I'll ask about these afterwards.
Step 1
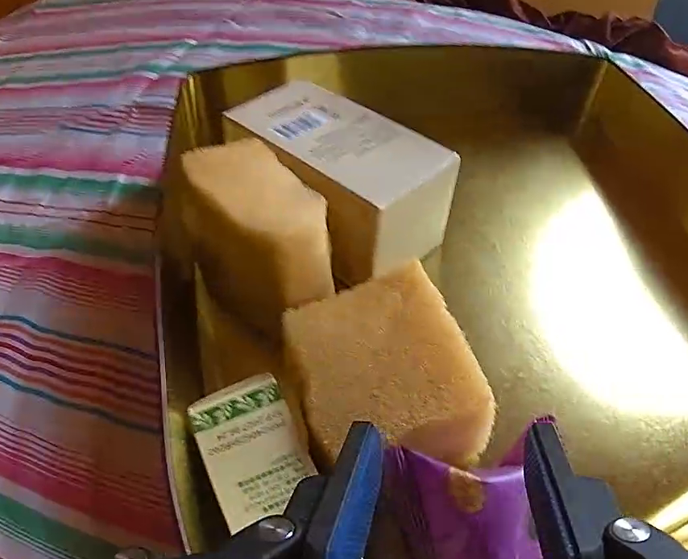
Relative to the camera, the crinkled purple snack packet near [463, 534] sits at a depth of 11.0 centimeters.
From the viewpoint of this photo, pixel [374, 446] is 10.6 centimeters away.
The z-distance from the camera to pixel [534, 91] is 30.1 centimeters.
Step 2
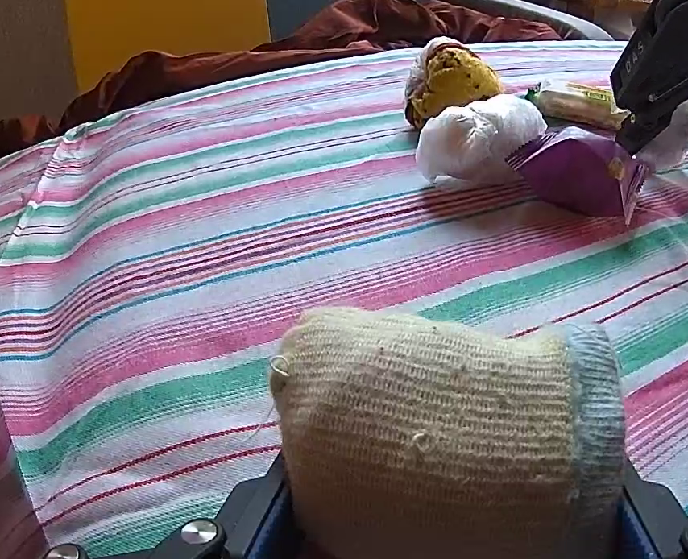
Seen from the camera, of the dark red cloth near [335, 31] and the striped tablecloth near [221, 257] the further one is the dark red cloth.
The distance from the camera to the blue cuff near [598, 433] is 7.9 centimeters.
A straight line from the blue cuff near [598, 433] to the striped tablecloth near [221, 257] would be 16.0 centimeters long.
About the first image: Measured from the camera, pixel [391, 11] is 43.0 centimeters away.
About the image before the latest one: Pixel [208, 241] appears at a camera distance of 18.2 centimeters.
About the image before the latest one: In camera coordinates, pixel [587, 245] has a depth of 23.7 centimeters.
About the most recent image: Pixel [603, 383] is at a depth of 8.5 centimeters.
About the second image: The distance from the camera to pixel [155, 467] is 12.6 centimeters.
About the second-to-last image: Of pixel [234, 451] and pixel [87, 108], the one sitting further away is pixel [87, 108].
